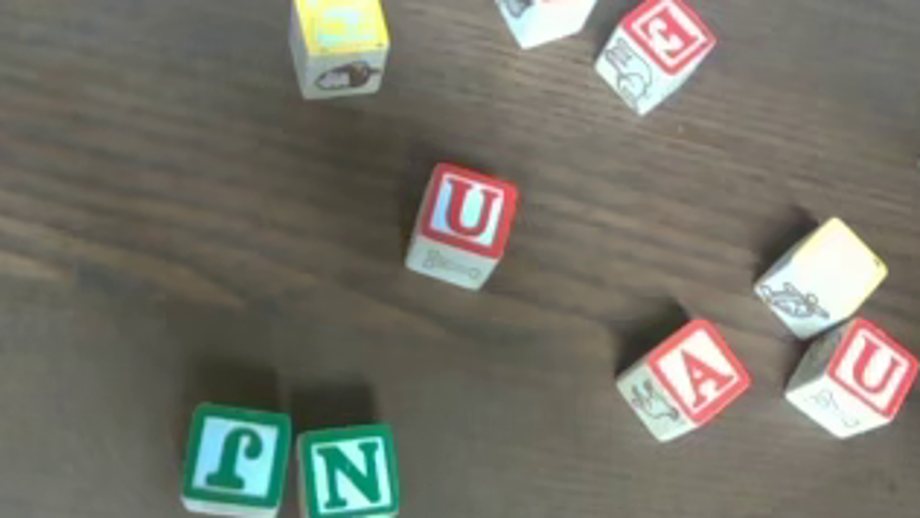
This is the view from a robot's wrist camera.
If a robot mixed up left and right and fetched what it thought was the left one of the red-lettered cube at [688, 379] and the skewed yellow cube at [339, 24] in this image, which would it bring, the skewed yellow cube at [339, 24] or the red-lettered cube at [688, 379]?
the red-lettered cube
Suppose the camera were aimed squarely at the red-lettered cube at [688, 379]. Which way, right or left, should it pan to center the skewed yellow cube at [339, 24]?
left
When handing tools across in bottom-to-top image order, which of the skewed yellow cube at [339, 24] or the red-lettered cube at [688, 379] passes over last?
the skewed yellow cube
